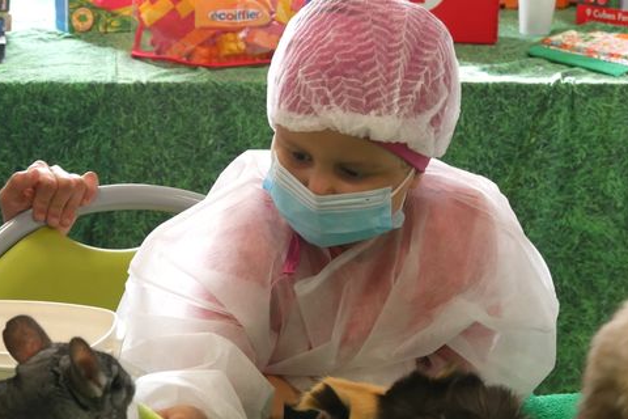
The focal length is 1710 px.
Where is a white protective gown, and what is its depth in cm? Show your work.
Location: (323, 308)
Edges: (123, 347), (543, 265)
Size in pixels = √((543 − 123)² + (347 − 265)²) = 428 px
Physical size ≈ 40.4 cm
Distance = focal length × physical size ÷ size in pixels = 1710 × 40.4 ÷ 428 = 161.4 cm
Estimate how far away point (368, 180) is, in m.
1.596
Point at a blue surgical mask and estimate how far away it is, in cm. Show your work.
Location: (332, 210)
Edges: (263, 187), (402, 224)
Size in pixels = √((402 − 263)² + (224 − 187)²) = 144 px
Physical size ≈ 13.5 cm
Distance = focal length × physical size ÷ size in pixels = 1710 × 13.5 ÷ 144 = 160.3 cm
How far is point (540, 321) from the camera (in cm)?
159.9
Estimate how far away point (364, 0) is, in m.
1.586
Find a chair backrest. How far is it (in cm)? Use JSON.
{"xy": [52, 259], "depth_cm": 178.8}
